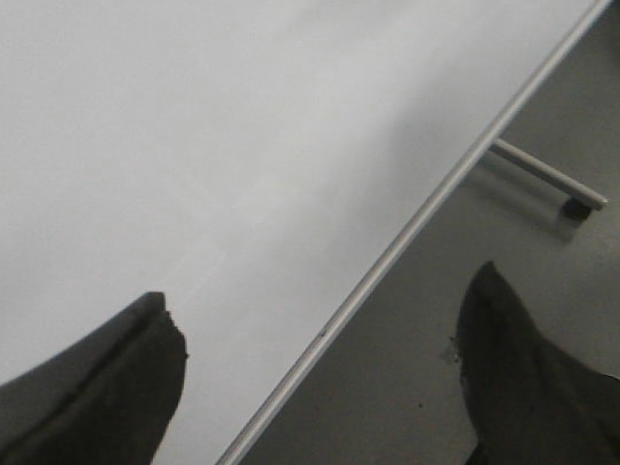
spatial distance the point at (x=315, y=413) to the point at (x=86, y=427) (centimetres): 105.1
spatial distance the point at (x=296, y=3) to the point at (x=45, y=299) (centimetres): 23.2
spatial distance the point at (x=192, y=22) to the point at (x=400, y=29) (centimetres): 17.1
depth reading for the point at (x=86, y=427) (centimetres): 8.3
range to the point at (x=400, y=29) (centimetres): 41.7
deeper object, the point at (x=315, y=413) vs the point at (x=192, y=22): point at (x=315, y=413)
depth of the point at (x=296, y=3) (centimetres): 35.8
